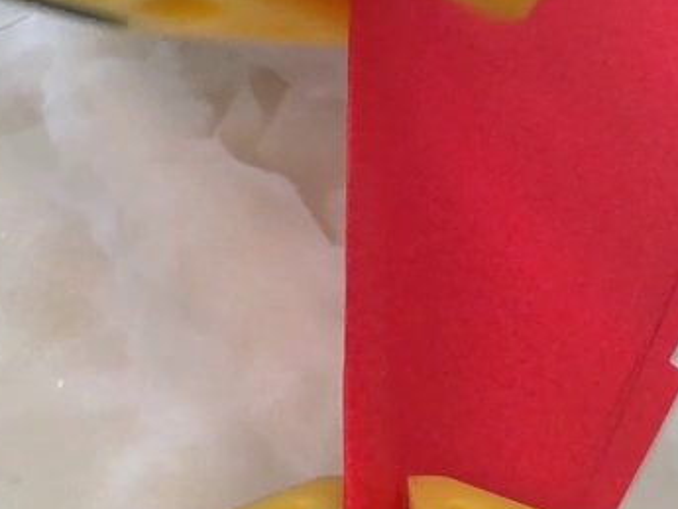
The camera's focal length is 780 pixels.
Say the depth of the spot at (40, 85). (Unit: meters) 0.152 m
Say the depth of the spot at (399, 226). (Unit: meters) 0.124 m
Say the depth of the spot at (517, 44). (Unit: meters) 0.146 m
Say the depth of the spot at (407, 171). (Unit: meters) 0.127 m
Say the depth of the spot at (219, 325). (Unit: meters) 0.125 m
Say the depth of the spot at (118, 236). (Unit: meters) 0.134 m
